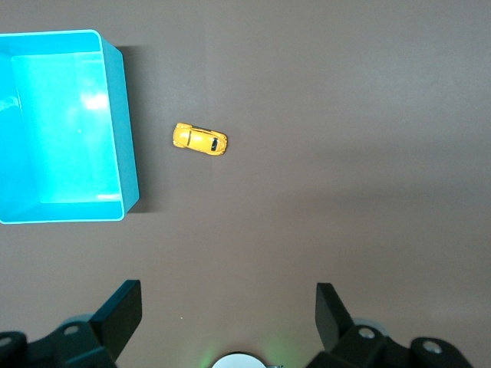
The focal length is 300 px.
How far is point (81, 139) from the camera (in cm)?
60.4
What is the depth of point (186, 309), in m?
0.688
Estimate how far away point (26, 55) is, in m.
0.565
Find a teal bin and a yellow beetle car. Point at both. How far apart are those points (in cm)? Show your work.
Teal bin: pixel (63, 127), depth ≈ 59.8 cm
Yellow beetle car: pixel (199, 140), depth ≈ 56.9 cm
Offset in the image plane ≈ 28.5 cm
Depth offset = 59.8 - 56.9 = 2.9 cm
Total distance = √(offset in the image plane² + depth offset²) = √(28.5² + 2.9²) = 28.6 cm
